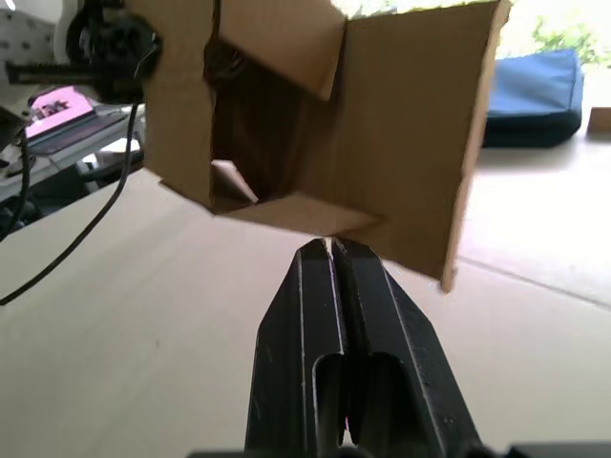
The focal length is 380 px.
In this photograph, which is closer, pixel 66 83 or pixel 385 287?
pixel 385 287

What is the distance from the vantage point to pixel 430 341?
2.52 inches

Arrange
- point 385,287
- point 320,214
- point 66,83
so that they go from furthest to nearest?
point 66,83 → point 320,214 → point 385,287

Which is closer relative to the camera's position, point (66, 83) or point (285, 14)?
point (285, 14)

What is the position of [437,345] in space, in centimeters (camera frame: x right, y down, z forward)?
(2.3, 2.0, 6.4)

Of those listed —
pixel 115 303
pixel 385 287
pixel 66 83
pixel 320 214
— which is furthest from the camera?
pixel 115 303

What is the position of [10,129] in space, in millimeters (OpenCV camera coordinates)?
(-207, -73, 258)

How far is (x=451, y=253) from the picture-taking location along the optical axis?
3.91 inches

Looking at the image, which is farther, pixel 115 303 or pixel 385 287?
pixel 115 303

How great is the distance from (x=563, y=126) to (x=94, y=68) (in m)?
0.479

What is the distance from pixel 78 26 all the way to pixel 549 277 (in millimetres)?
346

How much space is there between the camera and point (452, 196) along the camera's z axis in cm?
9.6

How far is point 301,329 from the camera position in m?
0.063

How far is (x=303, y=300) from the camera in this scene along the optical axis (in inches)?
2.69

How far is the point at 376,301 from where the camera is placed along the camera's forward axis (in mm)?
68

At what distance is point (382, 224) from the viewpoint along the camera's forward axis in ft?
0.375

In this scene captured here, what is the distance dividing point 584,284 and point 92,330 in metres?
0.403

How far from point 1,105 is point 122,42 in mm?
131

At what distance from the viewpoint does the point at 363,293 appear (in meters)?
0.069

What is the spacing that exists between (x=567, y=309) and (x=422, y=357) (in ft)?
0.794

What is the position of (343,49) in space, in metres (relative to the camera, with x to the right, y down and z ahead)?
(0.013, -0.060, 0.120)

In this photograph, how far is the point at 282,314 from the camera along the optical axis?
0.068m

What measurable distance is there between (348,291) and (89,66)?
0.203 meters
